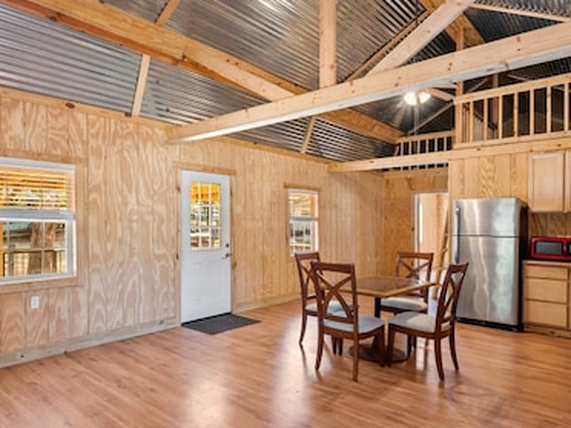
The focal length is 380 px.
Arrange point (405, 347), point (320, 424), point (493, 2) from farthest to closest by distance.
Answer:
point (493, 2)
point (405, 347)
point (320, 424)

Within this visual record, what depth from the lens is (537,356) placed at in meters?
4.02

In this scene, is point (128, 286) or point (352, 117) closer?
point (128, 286)

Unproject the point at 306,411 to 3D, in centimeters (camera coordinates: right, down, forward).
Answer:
(13, 141, 269)

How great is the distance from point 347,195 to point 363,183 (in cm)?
67

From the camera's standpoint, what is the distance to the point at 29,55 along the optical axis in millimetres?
3344

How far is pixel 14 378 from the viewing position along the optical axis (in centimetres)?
313

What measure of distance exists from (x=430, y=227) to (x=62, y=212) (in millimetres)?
8811

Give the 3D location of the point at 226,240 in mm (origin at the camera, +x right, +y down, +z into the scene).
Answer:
(-900, 394, 5612)

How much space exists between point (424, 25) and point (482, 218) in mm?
2934

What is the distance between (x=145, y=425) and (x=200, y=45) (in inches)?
144

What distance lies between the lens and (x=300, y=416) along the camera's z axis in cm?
262

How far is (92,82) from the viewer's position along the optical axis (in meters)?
3.87

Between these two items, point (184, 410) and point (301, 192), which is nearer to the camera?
point (184, 410)

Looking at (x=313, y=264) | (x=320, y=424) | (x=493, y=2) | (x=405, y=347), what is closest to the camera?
(x=320, y=424)

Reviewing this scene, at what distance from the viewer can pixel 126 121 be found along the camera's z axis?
440cm

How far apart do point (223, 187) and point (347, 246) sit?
3.47 m

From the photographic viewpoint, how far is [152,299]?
181 inches

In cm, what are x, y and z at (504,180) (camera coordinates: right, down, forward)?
(295, -44, 559)

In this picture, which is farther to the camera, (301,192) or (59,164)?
(301,192)

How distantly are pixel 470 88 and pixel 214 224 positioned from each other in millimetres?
6141

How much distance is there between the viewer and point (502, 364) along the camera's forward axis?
3762 mm

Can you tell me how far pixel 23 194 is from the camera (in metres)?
3.64
